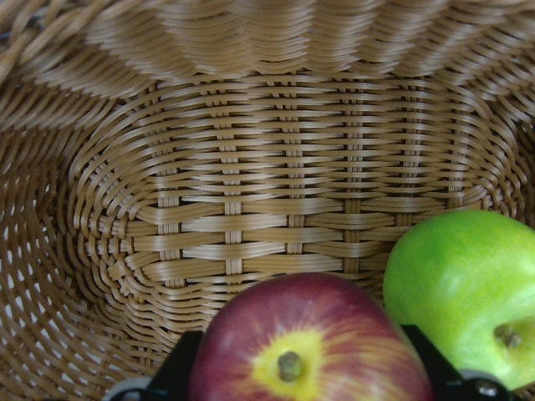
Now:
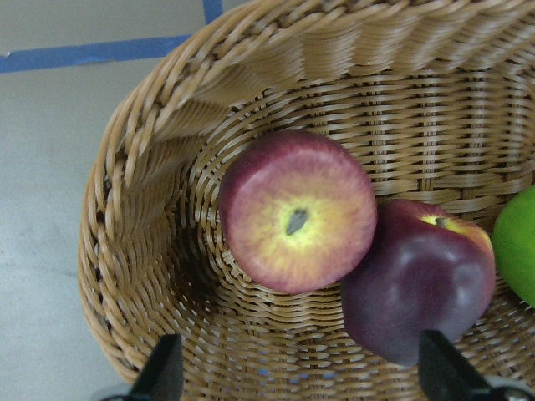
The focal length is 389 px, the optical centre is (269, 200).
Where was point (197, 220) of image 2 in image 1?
[77, 226]
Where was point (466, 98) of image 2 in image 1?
[400, 109]
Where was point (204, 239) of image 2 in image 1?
[86, 249]
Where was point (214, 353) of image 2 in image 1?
[84, 383]
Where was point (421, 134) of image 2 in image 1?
[347, 147]
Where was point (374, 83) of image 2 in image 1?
[289, 83]
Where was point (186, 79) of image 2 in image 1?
[1, 54]
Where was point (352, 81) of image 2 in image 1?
[262, 80]
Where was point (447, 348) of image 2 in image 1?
on the gripper
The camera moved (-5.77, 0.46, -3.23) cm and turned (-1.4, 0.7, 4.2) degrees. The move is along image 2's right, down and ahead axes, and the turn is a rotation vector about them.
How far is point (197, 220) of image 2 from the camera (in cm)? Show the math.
Same point in image 1: (77, 226)
Lens distortion: small
With the camera's turn undone = (77, 226) rotated by (1.4, -0.7, -4.2) degrees = (73, 231)
Disparity in x = 73 - 197 = -124 px
Pixels from centre = 73 - 269 = -196 px
Depth = (focal length × move right - pixels from centre × move ahead) / disparity = (389 × (-5.77) - (-196) × (-3.23)) / (-124) = (-2244.53 - 633.08) / (-124) = -2877.61 / (-124) = 23.2 cm
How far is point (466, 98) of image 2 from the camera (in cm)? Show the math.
Same point in image 1: (400, 109)
Lens distortion: small
With the camera's turn undone = (400, 109) rotated by (1.4, -0.7, -4.2) degrees = (388, 90)
Disparity in x = 388 - 466 = -78 px
Pixels from centre = 388 - 269 = 119 px
Depth = (focal length × move right - pixels from centre × move ahead) / disparity = (389 × (-5.77) - 119 × (-3.23)) / (-78) = (-2244.53 - (-384.37)) / (-78) = -1860.16 / (-78) = 23.8 cm
